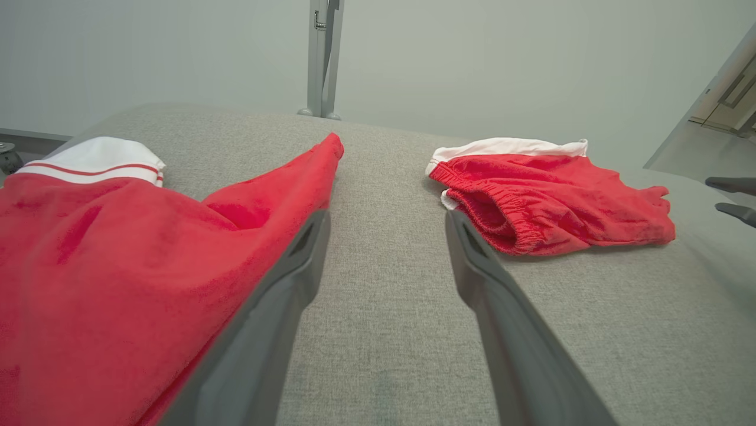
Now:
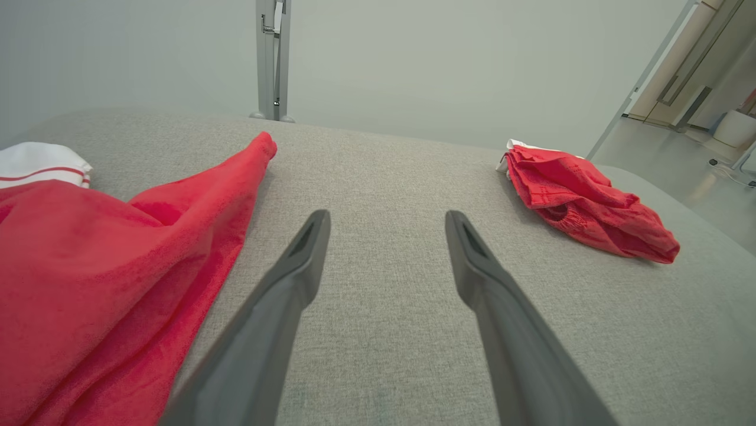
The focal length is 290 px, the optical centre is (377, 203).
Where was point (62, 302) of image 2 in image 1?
[158, 317]
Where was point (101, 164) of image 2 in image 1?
[170, 160]
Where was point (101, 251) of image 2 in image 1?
[190, 259]
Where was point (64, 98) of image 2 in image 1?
[125, 91]
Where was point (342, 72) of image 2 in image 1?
[391, 68]
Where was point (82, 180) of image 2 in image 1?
[157, 177]
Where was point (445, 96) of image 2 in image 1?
[497, 94]
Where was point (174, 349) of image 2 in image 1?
hidden
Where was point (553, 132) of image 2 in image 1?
[613, 134]
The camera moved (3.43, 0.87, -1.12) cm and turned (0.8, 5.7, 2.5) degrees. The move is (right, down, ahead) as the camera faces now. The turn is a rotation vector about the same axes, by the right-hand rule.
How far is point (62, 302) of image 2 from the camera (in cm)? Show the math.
Same point in image 1: (158, 317)
Lens distortion: too large to triangulate
Estimated depth ≈ 10.7 cm
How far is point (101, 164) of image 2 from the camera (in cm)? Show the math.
Same point in image 1: (170, 160)
Lens distortion: too large to triangulate
Estimated depth ≈ 25.2 cm
